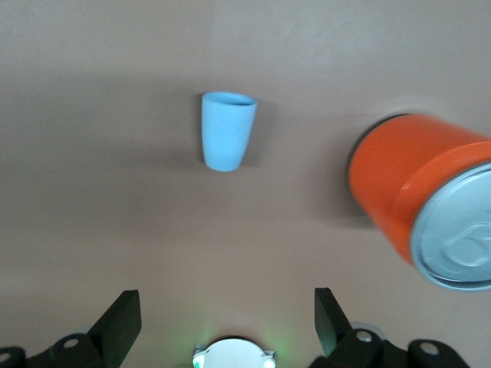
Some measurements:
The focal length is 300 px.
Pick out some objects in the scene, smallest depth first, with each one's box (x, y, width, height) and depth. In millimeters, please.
orange canister: [348, 114, 143, 177]; 319 mm
light blue cup: [202, 92, 55, 80]; 406 mm

